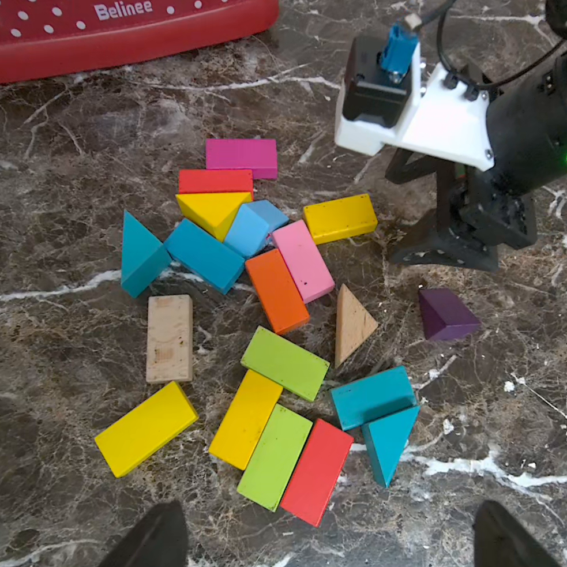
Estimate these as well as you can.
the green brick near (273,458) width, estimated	1.2 inches.
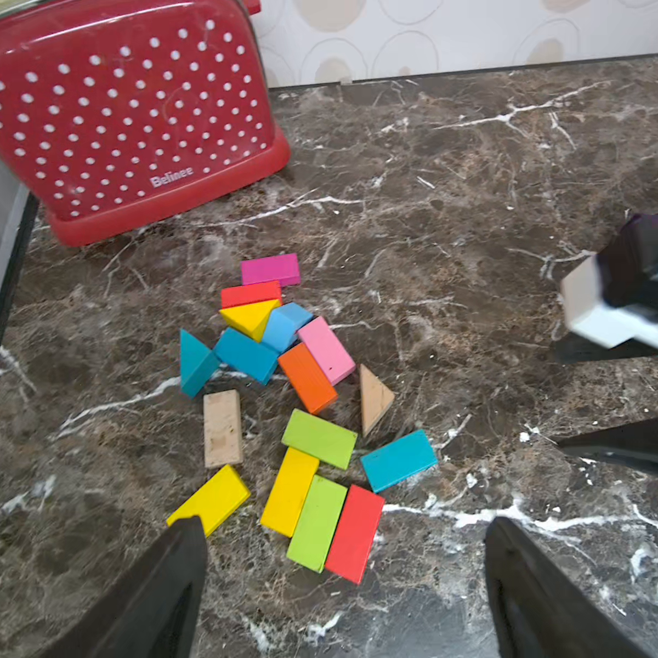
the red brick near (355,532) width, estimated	1.2 inches.
